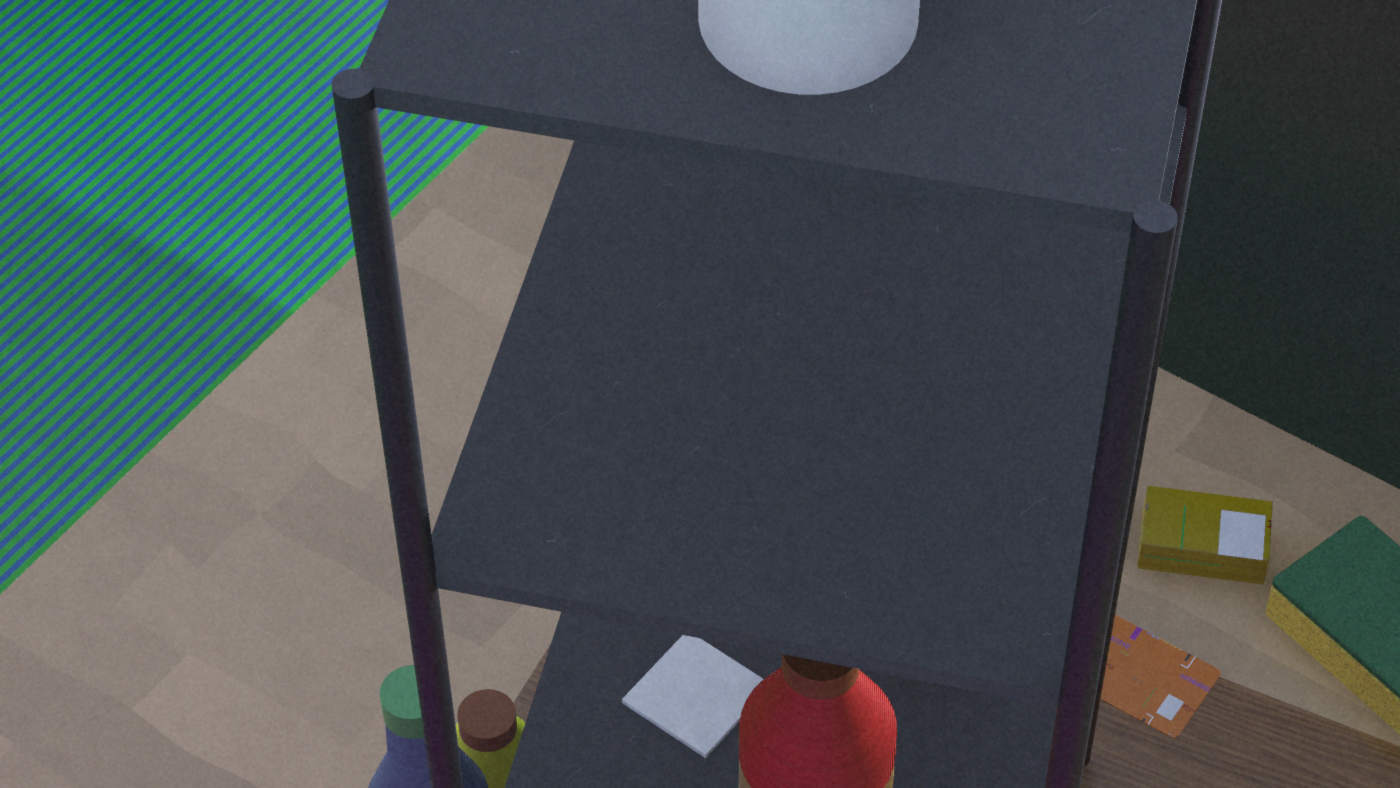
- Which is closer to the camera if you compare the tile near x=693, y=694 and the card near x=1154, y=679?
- the tile
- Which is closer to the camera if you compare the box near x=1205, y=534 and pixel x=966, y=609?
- pixel x=966, y=609
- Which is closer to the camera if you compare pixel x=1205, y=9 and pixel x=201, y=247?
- pixel x=1205, y=9
